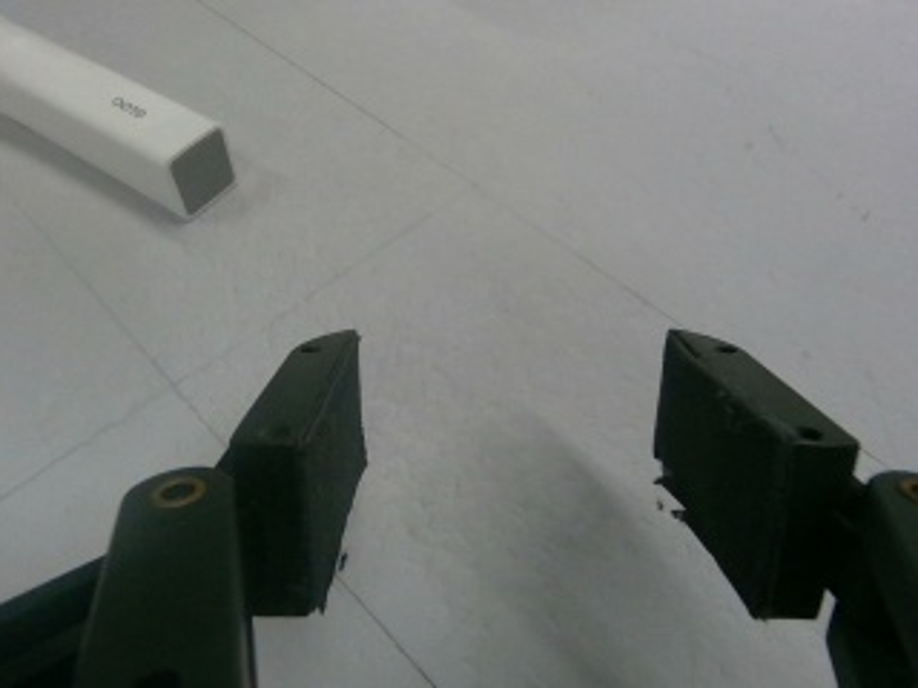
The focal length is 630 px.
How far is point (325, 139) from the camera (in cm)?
18.0
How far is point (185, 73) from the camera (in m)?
0.20
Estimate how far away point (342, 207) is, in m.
0.16
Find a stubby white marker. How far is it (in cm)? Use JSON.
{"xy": [116, 121], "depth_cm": 14.9}
